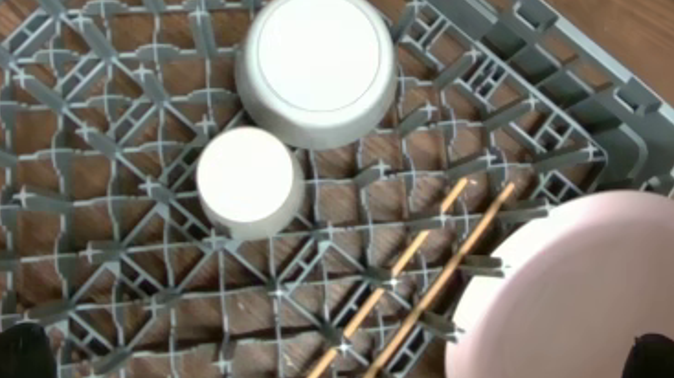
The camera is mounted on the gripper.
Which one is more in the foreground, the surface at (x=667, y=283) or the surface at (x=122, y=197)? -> surface at (x=667, y=283)
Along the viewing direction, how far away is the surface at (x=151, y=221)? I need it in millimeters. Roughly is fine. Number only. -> 449
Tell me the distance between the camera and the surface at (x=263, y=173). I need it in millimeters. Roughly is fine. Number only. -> 360
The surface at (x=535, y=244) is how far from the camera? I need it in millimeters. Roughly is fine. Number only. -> 436
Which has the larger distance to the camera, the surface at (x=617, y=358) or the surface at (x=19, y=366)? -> surface at (x=617, y=358)
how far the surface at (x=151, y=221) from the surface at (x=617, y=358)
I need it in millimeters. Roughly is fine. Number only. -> 324
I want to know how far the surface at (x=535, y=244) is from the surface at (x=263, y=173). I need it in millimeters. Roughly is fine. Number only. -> 209
